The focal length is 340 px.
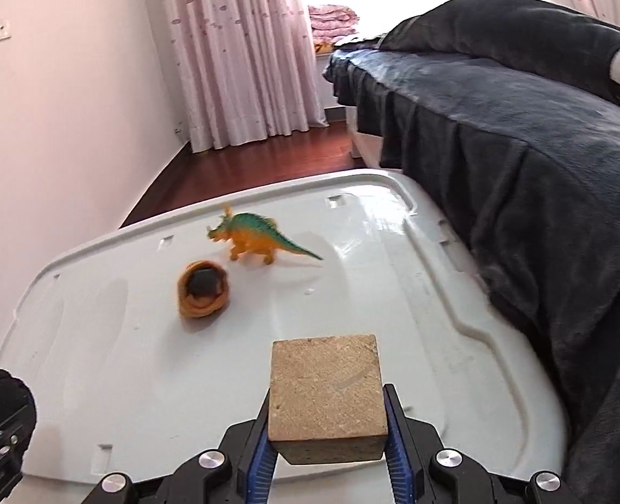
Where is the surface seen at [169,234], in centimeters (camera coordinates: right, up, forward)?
(-19.5, 3.0, 43.7)

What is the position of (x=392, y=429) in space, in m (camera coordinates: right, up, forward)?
(0.023, -0.049, 0.082)

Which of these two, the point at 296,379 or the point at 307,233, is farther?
the point at 307,233

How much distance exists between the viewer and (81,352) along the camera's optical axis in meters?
0.29

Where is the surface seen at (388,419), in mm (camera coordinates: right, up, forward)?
(23, -49, 88)

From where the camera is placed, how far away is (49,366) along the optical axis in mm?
281

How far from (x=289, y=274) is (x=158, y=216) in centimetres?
27.7

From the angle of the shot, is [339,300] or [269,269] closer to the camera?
[339,300]

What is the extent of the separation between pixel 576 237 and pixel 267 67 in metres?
1.90

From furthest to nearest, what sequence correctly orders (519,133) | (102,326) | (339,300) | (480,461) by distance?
(102,326)
(339,300)
(519,133)
(480,461)

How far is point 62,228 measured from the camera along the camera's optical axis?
85.6 cm

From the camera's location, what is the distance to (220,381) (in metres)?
0.23

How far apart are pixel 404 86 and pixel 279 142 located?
1.55m

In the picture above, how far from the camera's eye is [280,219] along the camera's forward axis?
0.40 meters

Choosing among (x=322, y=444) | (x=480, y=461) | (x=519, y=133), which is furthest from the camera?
(x=519, y=133)

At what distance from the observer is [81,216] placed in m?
0.96

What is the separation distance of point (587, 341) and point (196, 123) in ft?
6.82

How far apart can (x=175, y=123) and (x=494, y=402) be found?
6.969ft

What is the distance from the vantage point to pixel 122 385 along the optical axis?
24.4 centimetres

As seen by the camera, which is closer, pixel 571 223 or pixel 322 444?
pixel 322 444

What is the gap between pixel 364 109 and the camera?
27.40 inches

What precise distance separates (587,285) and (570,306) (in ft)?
0.07

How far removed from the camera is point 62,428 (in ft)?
0.70
